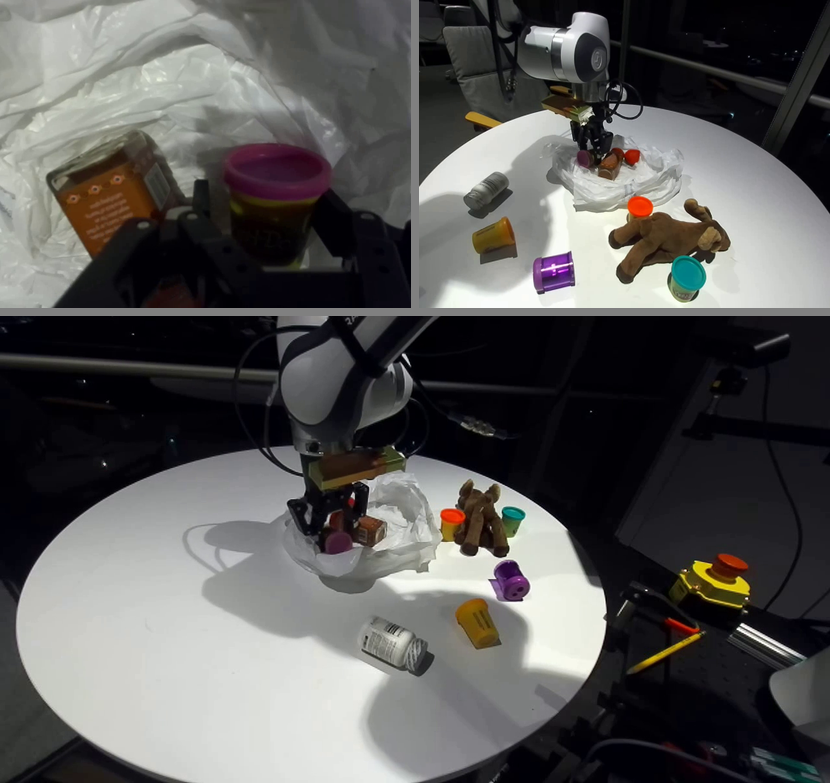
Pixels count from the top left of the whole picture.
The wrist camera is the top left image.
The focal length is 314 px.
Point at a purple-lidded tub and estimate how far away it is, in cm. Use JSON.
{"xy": [276, 218], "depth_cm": 13.8}
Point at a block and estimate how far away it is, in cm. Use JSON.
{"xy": [111, 205], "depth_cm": 14.4}
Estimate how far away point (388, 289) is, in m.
0.078
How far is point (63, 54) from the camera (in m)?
0.158
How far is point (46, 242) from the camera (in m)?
0.196
